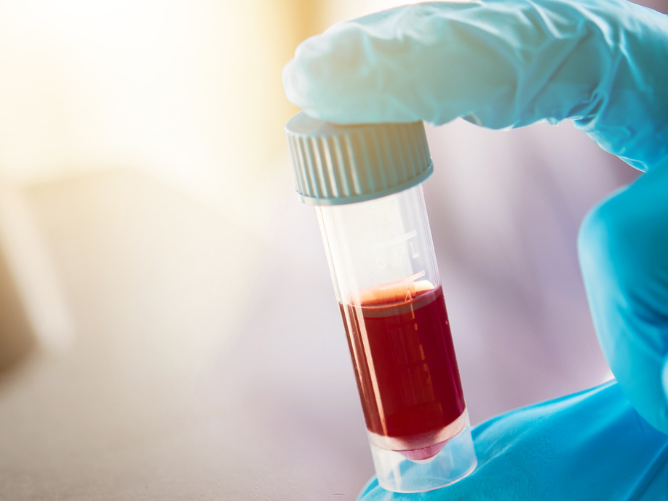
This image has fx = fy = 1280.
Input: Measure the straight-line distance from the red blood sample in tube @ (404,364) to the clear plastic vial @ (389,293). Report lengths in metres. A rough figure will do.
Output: Roughly 0.01 m
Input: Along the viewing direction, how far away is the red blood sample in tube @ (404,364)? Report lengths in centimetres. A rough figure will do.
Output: Roughly 16 cm
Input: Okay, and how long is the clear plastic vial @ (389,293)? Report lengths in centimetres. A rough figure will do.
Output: Roughly 5 cm
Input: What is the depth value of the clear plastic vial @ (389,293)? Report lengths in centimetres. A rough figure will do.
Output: Roughly 17 cm
